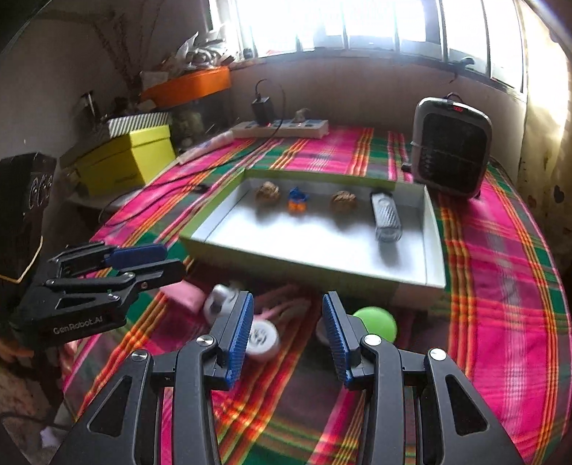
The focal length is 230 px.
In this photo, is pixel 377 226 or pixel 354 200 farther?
pixel 354 200

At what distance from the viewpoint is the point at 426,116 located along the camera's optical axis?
0.727 ft

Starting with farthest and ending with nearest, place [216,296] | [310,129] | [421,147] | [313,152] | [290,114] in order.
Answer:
1. [290,114]
2. [310,129]
3. [313,152]
4. [421,147]
5. [216,296]

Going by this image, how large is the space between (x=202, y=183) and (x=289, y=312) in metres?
0.294

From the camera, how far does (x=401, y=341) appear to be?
0.455 ft

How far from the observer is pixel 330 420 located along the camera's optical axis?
0.347ft

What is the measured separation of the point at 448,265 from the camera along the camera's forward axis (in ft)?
0.592

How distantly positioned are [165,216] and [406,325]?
0.340 meters

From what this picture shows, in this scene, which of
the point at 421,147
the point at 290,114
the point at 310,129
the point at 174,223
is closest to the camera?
the point at 421,147

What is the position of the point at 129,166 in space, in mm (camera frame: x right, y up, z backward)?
(-345, 150, -394)

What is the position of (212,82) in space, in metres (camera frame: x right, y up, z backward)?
(-0.205, 0.421, -0.502)

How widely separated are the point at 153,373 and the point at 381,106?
2.169 ft

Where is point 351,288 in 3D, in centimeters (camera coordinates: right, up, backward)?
(5.0, -4.2, -16.1)

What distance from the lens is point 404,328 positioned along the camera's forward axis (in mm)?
146

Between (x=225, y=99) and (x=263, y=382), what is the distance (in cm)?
74.5

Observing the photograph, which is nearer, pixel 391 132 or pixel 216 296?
pixel 216 296

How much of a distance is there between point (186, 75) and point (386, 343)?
65.7 centimetres

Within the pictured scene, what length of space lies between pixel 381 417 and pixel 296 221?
0.735ft

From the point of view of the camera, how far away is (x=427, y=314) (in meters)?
0.149

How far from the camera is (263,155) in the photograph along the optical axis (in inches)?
16.68

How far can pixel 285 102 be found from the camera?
59.3 centimetres

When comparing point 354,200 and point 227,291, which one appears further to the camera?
point 354,200

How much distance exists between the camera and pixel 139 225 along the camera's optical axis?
305 mm
